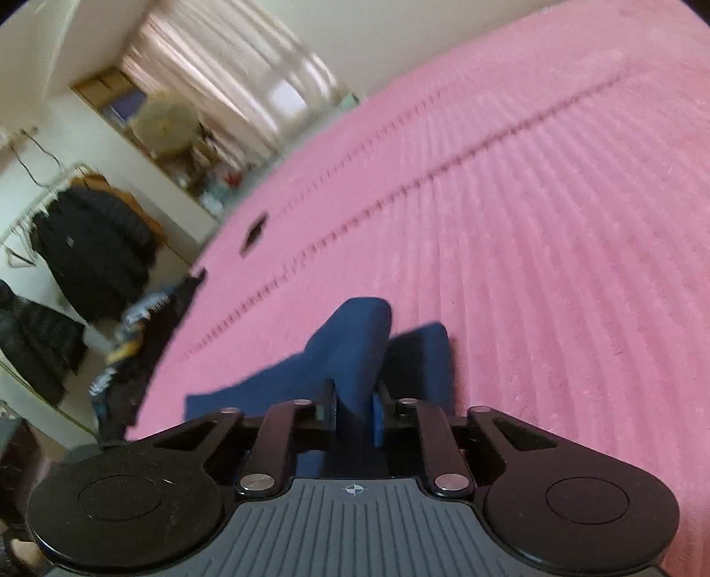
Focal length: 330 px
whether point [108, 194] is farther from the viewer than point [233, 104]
no
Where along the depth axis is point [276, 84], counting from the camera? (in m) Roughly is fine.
1.9
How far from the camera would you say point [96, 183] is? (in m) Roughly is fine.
1.2
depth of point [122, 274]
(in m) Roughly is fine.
1.3
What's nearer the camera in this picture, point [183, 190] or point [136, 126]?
point [136, 126]
